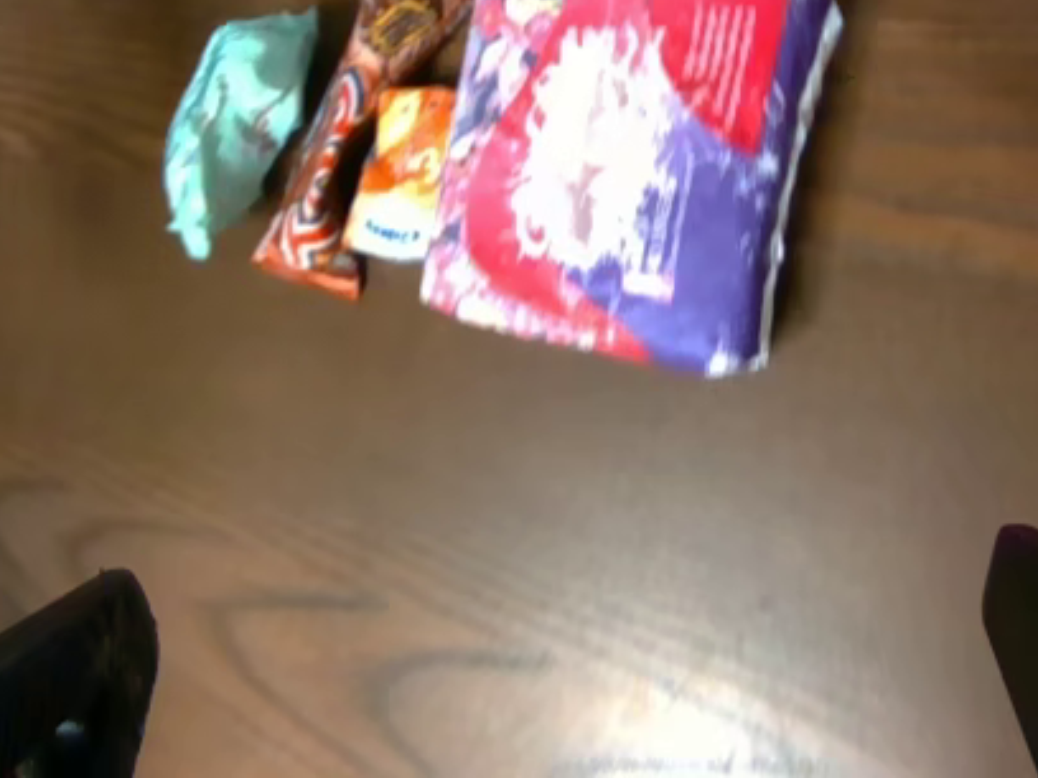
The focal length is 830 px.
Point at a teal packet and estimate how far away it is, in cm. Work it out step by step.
Location: (237, 115)
Edge pixels: (181, 237), (285, 14)
Size in the image = √((285 − 181)² + (237 − 14)²) = 246 px
Physical size ≈ 10.9 cm
Depth = focal length × physical size / size in the image = 830 × 10.9 / 246 = 36.8 cm
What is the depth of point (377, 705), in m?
0.38
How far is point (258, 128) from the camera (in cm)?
37.5
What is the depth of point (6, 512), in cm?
48.8
